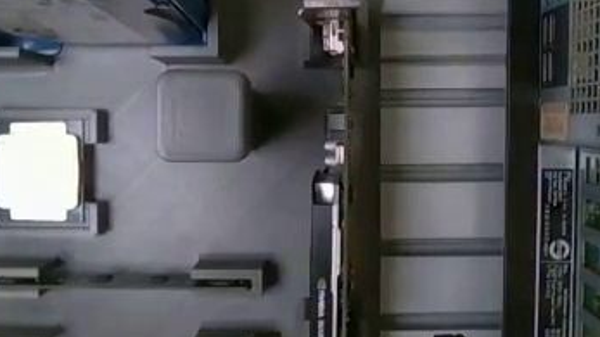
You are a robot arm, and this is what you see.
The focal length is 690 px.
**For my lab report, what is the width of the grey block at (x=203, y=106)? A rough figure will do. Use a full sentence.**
To fit around the grey block at (x=203, y=106), the fingers should spread 3 cm.

